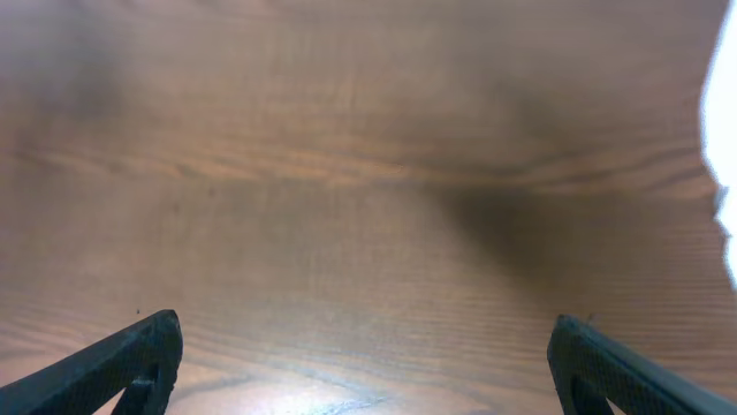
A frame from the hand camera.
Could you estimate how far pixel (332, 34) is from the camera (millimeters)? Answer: 417 mm
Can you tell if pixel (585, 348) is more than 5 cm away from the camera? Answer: yes
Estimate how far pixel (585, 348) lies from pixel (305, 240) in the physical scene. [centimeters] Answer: 28.2 cm
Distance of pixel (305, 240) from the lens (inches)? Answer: 13.5 in
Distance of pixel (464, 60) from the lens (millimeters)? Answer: 382 mm
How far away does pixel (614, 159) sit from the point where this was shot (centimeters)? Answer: 32.8 cm
